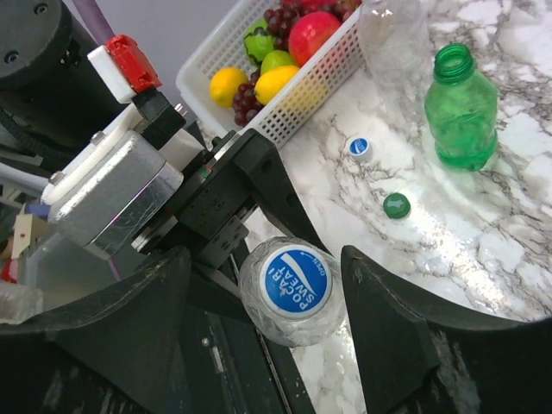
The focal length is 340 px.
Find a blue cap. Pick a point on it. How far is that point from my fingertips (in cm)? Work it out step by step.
Where the fingertips would meet: pixel (264, 253), depth ≈ 14.9 cm
Blue cap: pixel (296, 275), depth ≈ 13.3 cm
Forward = object depth - fingertip depth = 13.3 - 14.9 = -1.6 cm
Right of the fingertips ≈ 1.3 cm
Down from the fingertips ≈ 0.7 cm
Straight-line distance = √(forward² + right² + down²) = √((-1.6)² + 1.3² + 0.7²) = 2.2 cm
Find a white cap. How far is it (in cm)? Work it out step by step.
Position in the image: (359, 148)
Edge pixels: (347, 149), (371, 149)
Size in pixels = 371 - 347 = 24 px
Actual size ≈ 3.2 cm
Depth = focal length · actual size / size in pixels = 340 · 3.2 / 24 = 45.3 cm
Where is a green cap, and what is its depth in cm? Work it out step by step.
Position in the image: (395, 204)
Edge pixels: (383, 206), (410, 206)
Size in pixels = 410 - 383 = 27 px
Actual size ≈ 3.0 cm
Depth = focal length · actual size / size in pixels = 340 · 3.0 / 27 = 37.8 cm
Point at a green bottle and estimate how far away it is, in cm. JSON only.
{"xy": [462, 98], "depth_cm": 28.8}
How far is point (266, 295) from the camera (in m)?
0.133
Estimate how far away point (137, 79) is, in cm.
11.4
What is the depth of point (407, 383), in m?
0.071
